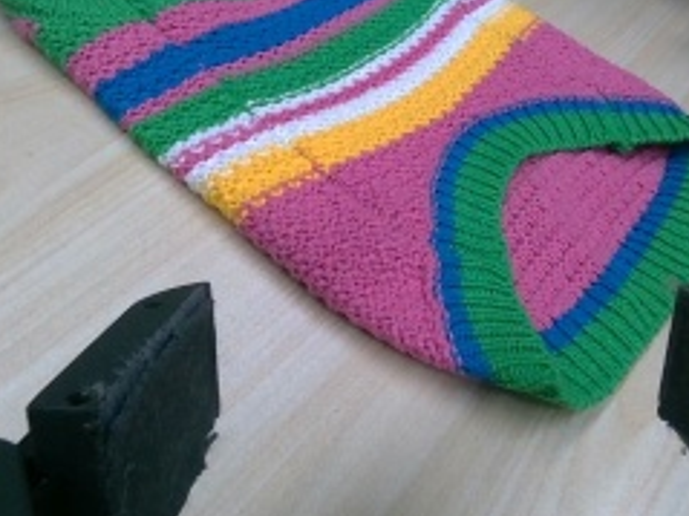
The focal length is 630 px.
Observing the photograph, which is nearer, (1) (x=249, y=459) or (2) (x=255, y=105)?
(1) (x=249, y=459)

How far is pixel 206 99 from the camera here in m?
0.192

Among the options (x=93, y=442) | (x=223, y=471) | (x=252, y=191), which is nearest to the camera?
(x=93, y=442)

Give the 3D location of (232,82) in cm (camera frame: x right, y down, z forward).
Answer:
(-3.4, -5.4, 19.8)

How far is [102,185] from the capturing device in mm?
177

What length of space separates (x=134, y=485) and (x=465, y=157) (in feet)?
0.502

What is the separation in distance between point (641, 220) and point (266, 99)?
4.96 inches

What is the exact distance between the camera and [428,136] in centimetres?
20.2

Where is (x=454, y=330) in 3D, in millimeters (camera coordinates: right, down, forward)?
(27, 18, 154)

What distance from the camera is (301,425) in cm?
14.4

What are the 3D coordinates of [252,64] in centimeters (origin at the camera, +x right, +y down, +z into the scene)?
(-2.9, -6.2, 20.6)

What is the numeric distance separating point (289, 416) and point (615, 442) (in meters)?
0.083

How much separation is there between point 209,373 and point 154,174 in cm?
10.2

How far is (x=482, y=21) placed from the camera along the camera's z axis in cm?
24.5

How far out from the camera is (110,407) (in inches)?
2.65

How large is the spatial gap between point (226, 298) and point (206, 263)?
12 mm

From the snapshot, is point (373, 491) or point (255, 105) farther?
point (255, 105)

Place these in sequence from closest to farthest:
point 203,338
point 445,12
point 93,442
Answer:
1. point 93,442
2. point 203,338
3. point 445,12

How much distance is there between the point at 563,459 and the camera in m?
0.149

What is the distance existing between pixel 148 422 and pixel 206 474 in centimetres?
6.4

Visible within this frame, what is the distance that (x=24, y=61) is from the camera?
20.2 centimetres

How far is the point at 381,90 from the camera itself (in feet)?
0.696

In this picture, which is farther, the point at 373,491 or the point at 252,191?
the point at 252,191
